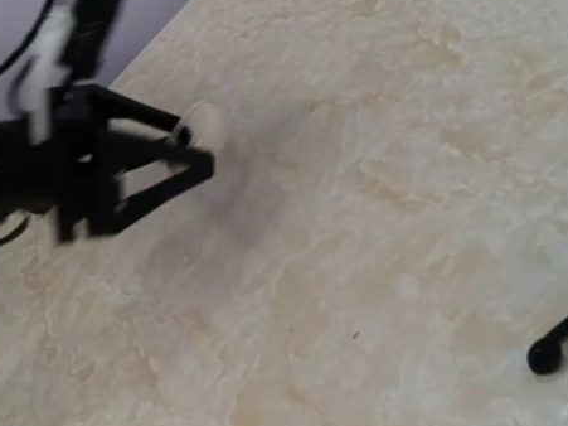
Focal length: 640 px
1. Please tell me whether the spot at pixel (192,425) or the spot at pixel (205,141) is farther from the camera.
The spot at pixel (205,141).
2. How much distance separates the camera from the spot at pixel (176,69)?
About 68.4 centimetres.
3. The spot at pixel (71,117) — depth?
About 37.4 centimetres.
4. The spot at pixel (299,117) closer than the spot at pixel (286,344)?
No.
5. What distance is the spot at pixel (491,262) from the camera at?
About 31.8 centimetres.
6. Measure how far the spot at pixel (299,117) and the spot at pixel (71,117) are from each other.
About 18.3 centimetres.
